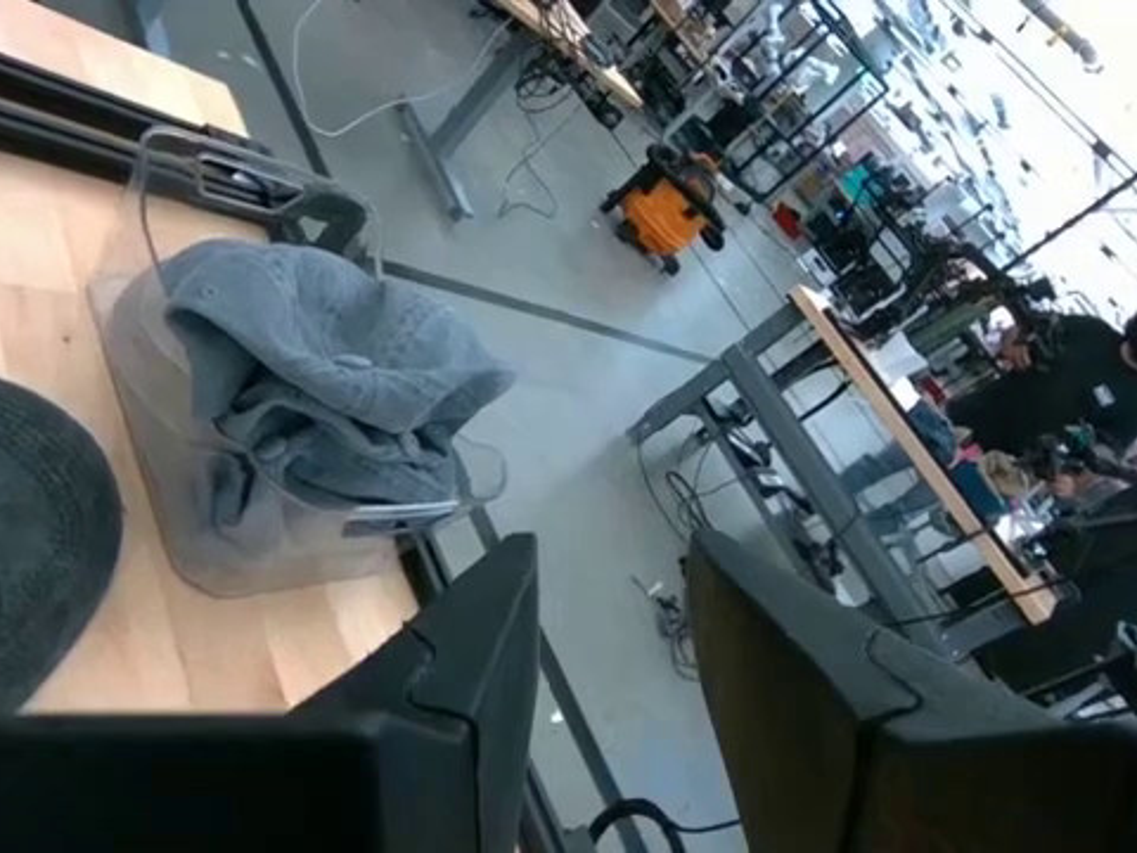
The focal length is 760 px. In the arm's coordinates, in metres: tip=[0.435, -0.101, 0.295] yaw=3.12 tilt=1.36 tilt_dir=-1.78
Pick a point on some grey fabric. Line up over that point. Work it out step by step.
Grey fabric: at (344, 370)
Going straight down, the gripper lands: below the image
Error right in the image ≈ -0.007 m
Error up in the image ≈ 0.208 m
Image right, in the arm's axes = (cos(yaw), sin(yaw)) = (cos(3.12), sin(3.12)) = (-1.000, 0.022)
Image up, in the arm's axes = (-sin(yaw), cos(yaw)) = (-0.022, -1.000)
Move = error right * image right + error up * image up = -0.007 * (-1.000, 0.022) + 0.208 * (-0.022, -1.000) = (0.002, -0.208) m
New position = tip + move = (0.435, -0.101) + (0.002, -0.208) = (0.437, -0.309) m
Length of the move = sqrt(0.002^2 + (-0.208)^2) = 0.208 m
Lined up before moving (within 0.02 m)? 0.208 >= 0.02, so no
